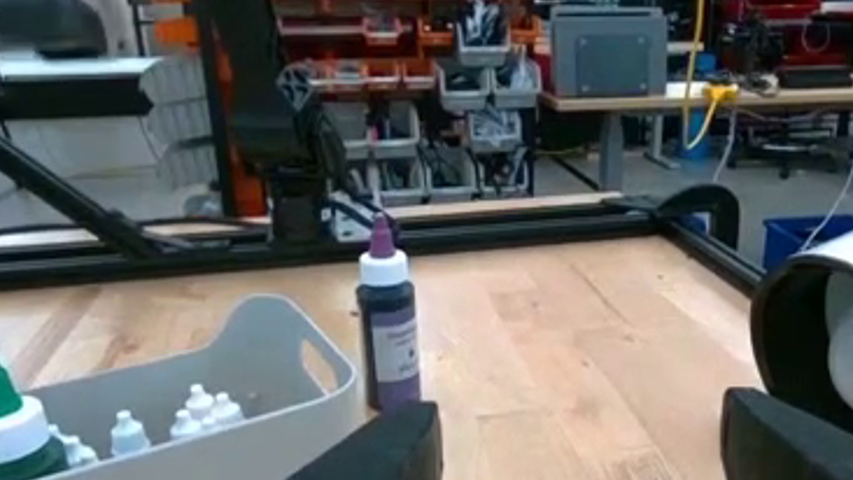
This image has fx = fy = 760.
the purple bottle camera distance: 439 mm
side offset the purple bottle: left: 85 mm
